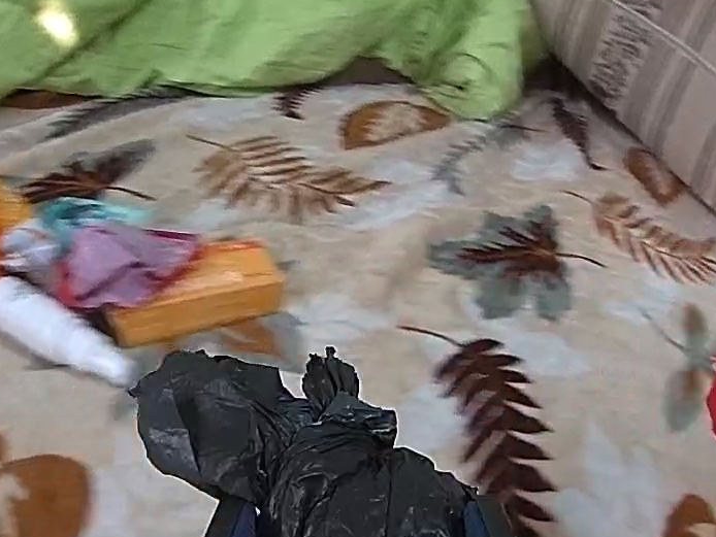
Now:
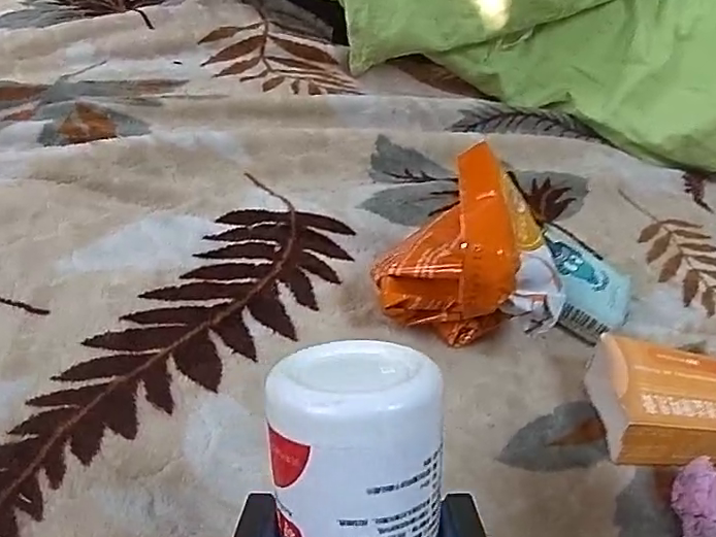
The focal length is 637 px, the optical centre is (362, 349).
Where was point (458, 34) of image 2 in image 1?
[40, 62]
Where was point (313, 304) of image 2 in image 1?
out of view
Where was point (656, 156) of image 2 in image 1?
[250, 89]
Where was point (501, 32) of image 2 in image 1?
[78, 45]
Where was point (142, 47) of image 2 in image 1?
out of view
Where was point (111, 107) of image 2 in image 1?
out of view
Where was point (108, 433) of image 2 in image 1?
out of view
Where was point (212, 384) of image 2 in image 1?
out of view
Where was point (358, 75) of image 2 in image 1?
out of view
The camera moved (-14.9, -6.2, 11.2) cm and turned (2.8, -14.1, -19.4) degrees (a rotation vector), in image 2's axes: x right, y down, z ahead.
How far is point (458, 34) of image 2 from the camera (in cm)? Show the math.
Same point in image 1: (40, 62)
Lens distortion: too large to triangulate
Depth ≈ 46.4 cm
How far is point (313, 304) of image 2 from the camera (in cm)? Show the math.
Same point in image 1: out of view, so can't triangulate
Depth ≈ 25.8 cm
